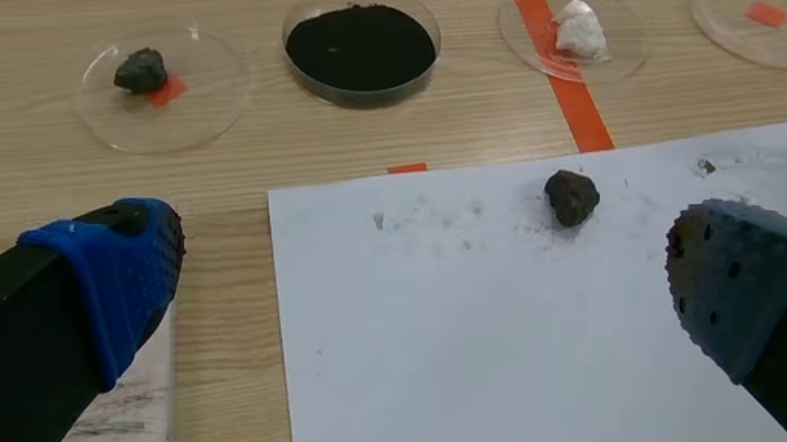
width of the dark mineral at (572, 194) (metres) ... 0.02
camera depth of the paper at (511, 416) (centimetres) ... 24
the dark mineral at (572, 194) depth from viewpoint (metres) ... 0.28
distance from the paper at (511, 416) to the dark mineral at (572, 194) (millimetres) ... 106
